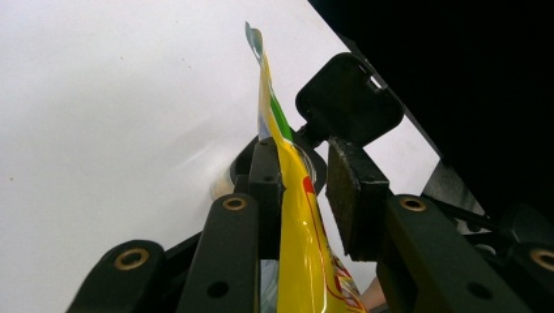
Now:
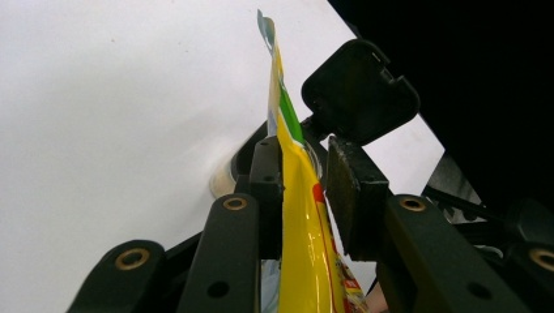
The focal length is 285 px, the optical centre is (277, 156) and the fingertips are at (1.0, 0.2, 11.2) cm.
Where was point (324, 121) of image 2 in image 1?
[318, 129]
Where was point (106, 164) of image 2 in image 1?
[113, 172]
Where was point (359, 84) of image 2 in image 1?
[348, 93]
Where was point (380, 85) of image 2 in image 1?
[367, 94]
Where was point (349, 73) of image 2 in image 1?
[338, 84]
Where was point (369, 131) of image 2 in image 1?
[361, 136]
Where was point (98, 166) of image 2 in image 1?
[106, 173]
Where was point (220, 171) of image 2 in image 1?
[220, 178]
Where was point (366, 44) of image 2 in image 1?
[353, 58]
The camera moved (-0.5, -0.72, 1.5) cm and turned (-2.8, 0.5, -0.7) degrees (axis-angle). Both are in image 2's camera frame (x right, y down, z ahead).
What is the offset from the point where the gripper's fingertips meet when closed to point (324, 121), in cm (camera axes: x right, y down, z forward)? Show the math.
In image 1: (318, 129)
Lens distortion: small
With the camera's turn undone = (318, 129) rotated by (2.8, -0.5, 0.7) degrees = (316, 115)
Disparity in x = 316 - 324 = -8 px, too small to triangulate
Depth ~ 24.3 cm
Right of the camera = (x - centre x) * depth / focal length = (324 - 277) * 24.3 / 285 = 4.0 cm
Down from the camera = (y - centre y) * depth / focal length = (121 - 156) * 24.3 / 285 = -3.0 cm
From the fingertips = (right, down, depth) - fingertips = (4.0, -3.0, 24.3) - (1.0, 0.2, 11.2) = (3.0, -3.2, 13.1) cm
Between the fingers? no
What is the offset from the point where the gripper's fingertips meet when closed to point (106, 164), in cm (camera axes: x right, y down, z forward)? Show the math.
In image 1: (113, 172)
Lens distortion: small
With the camera's turn undone = (113, 172) rotated by (2.8, -0.5, 0.7) degrees = (110, 156)
Disparity in y = 156 - 164 = -8 px, too small to triangulate
Depth ~ 23.8 cm
Right of the camera = (x - centre x) * depth / focal length = (106 - 277) * 23.8 / 285 = -14.3 cm
Down from the camera = (y - centre y) * depth / focal length = (164 - 156) * 23.8 / 285 = 0.7 cm
From the fingertips = (right, down, depth) - fingertips = (-14.3, 0.7, 23.8) - (1.0, 0.2, 11.2) = (-15.3, 0.5, 12.6) cm
Between the fingers? no
